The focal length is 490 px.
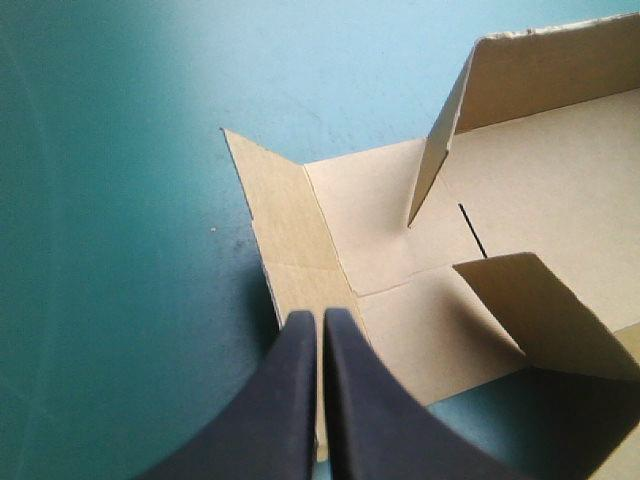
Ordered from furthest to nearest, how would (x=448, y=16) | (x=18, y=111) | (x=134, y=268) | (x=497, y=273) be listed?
(x=448, y=16)
(x=18, y=111)
(x=134, y=268)
(x=497, y=273)

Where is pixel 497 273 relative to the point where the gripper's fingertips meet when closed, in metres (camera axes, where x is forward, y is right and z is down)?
(0.173, 0.105, 0.003)

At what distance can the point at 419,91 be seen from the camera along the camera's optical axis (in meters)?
0.472

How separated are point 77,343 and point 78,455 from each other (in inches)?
2.63

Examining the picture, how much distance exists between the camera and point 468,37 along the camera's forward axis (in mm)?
520

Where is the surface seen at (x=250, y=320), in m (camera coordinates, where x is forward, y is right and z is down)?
(0.337, -0.045, 0.072)

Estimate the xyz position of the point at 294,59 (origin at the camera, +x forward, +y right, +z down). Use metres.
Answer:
(0.481, -0.021, -0.151)

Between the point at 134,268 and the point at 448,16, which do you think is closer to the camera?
the point at 134,268

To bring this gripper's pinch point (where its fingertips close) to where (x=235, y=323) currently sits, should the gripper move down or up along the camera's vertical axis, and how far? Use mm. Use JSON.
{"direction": "down", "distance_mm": 42}

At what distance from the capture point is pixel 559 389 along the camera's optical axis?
0.330 meters

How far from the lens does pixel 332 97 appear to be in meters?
0.458

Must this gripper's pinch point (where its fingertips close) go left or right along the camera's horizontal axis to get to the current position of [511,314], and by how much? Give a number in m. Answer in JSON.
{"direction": "right", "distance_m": 0.121}

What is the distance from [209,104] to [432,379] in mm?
291

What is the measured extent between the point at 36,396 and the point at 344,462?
0.971ft

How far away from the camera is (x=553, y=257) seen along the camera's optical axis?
36.0cm

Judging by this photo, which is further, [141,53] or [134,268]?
[141,53]

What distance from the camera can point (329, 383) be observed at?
0.327 ft

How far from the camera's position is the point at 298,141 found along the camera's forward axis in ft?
1.398

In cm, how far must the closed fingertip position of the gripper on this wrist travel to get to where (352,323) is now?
1.8

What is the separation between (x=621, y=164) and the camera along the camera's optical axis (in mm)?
386

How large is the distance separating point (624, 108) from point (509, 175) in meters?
0.114

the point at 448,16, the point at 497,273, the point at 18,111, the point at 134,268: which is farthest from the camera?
the point at 448,16

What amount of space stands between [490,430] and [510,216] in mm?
152

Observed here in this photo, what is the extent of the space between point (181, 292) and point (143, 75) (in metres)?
0.218

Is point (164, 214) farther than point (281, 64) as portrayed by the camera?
No

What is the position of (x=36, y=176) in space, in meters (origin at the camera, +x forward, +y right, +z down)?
(0.383, -0.214, -0.030)

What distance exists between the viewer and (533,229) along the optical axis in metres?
0.369
